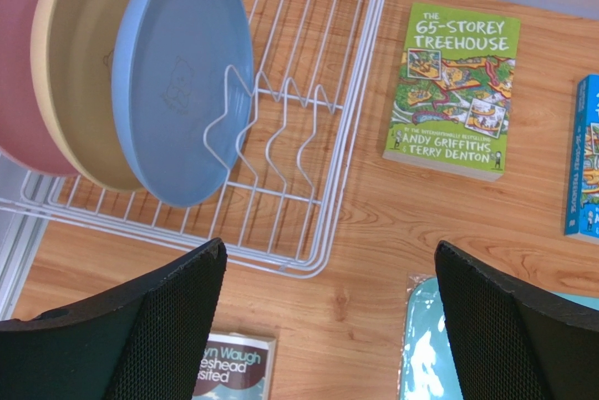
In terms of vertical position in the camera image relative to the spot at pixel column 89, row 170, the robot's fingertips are further down.
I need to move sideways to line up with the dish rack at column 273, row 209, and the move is 6.4 cm to the left.
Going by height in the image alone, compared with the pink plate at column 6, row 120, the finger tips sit lower.
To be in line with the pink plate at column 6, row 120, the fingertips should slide 23.2 cm to the left.
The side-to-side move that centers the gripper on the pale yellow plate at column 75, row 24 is 17.2 cm to the left.
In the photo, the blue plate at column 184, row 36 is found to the left of the gripper.
